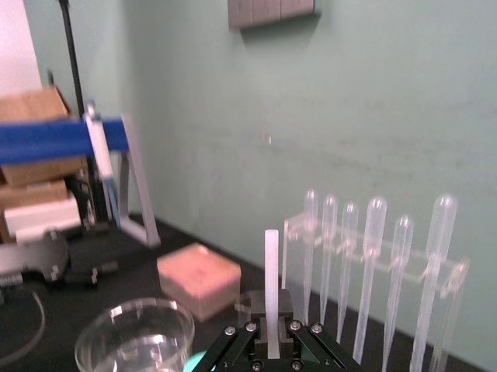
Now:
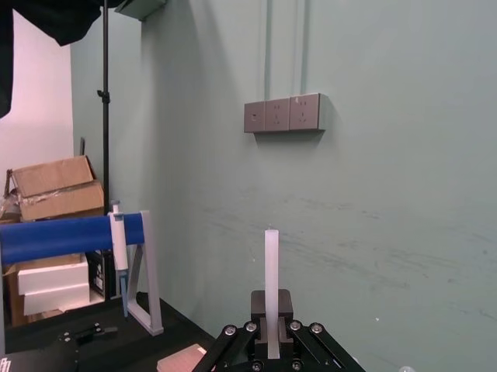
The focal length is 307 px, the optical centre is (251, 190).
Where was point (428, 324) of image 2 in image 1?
[432, 211]
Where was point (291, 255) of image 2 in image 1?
[288, 162]
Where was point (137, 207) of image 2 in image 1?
hidden
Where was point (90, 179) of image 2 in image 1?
[64, 112]
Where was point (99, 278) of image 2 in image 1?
[91, 214]
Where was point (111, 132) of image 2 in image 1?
[79, 57]
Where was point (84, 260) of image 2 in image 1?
[72, 198]
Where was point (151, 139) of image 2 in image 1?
[125, 58]
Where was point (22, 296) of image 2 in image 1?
[14, 235]
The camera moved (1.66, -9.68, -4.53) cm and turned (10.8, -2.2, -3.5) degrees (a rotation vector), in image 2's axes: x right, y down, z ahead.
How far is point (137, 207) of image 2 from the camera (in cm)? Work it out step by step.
Match in image 1: hidden, so can't triangulate
Estimated depth ~ 156.5 cm
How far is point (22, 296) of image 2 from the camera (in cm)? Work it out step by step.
Match in image 1: (14, 235)
Lens distortion: small
With the camera's turn undone = (14, 235) rotated by (-10.8, 2.2, 3.5) degrees = (19, 279)
Disparity in y = 279 - 296 = -17 px
Pixels from centre = 279 - 190 = 89 px
Depth = (focal length * move down - pixels from centre * move ahead) / disparity = (307 * (-9.68) - 89 * (-4.53)) / (-17) = (-2971.76 - (-403.17)) / (-17) = -2568.59 / (-17) = 151.1 cm
